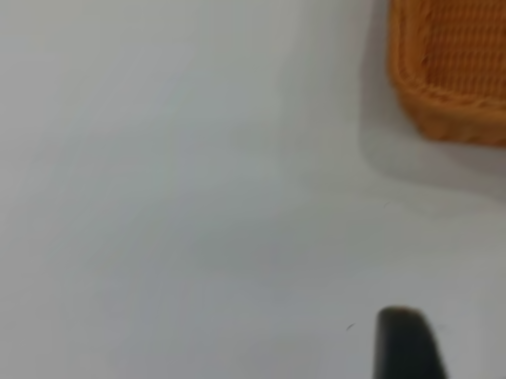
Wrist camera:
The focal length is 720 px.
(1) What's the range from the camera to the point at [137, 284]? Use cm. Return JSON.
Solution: {"estimate_cm": 49.8}
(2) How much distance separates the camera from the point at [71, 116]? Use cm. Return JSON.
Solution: {"estimate_cm": 56.6}
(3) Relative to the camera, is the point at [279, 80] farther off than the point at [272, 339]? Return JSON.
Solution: {"estimate": true}
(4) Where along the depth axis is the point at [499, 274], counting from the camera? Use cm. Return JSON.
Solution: {"estimate_cm": 48.3}
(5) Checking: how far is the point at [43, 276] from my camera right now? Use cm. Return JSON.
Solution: {"estimate_cm": 50.5}
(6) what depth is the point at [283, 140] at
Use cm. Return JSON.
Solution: {"estimate_cm": 54.6}
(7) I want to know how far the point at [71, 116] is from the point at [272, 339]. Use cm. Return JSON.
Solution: {"estimate_cm": 23.7}
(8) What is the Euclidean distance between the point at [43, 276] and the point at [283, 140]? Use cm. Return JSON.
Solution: {"estimate_cm": 19.8}
